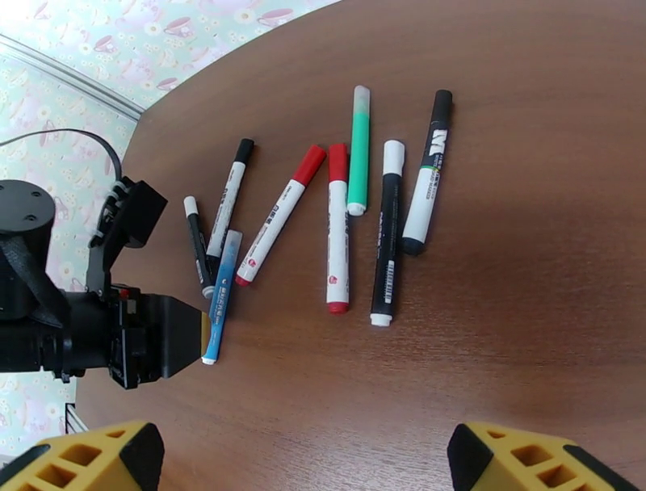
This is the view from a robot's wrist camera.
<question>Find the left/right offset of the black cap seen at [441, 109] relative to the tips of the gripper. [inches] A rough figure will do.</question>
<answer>4in right</answer>
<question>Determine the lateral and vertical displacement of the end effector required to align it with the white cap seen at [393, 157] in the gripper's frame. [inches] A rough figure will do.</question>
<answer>2in right / 2in up</answer>
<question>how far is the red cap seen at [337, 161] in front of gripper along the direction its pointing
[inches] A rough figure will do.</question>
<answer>~9in</answer>
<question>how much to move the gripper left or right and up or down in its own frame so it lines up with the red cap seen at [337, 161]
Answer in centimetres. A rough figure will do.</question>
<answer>2cm right / 4cm up</answer>
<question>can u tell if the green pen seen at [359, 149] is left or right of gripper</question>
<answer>right</answer>
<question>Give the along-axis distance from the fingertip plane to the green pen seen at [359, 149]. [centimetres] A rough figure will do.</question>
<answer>~23cm</answer>
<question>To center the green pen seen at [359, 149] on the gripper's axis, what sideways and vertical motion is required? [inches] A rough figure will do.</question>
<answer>1in right / 2in up</answer>
